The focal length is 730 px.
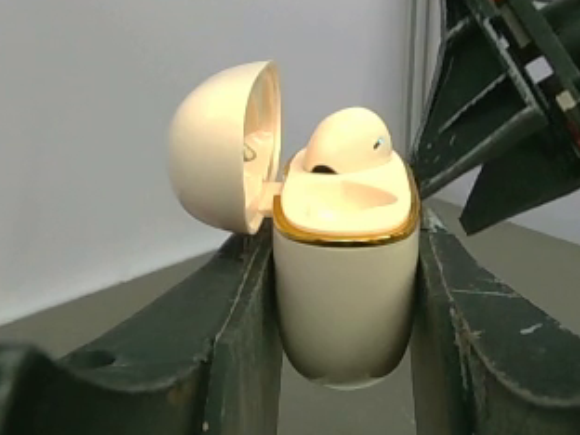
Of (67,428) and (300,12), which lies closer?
(67,428)

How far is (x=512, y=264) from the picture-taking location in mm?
817

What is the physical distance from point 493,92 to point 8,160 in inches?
20.39

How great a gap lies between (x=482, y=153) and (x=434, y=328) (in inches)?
10.05

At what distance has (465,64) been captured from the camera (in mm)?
351

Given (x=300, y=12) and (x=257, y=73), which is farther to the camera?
(x=300, y=12)

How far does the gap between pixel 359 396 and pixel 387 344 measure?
19.58 inches

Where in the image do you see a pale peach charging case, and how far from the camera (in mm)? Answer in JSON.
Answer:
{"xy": [342, 277], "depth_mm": 115}

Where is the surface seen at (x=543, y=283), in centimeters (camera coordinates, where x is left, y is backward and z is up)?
(-27.4, -77.8, -7.1)

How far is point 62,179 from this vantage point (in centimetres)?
74.9

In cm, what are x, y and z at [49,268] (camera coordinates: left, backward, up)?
(24.4, -77.0, -5.0)

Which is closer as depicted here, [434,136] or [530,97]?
[530,97]

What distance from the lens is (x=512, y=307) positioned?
9.3cm

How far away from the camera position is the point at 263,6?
0.849 metres

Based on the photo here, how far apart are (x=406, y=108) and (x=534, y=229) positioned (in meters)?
0.265

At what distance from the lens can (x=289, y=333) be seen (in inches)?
4.88

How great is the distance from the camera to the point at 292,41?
0.897 meters

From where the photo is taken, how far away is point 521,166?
16.67 inches
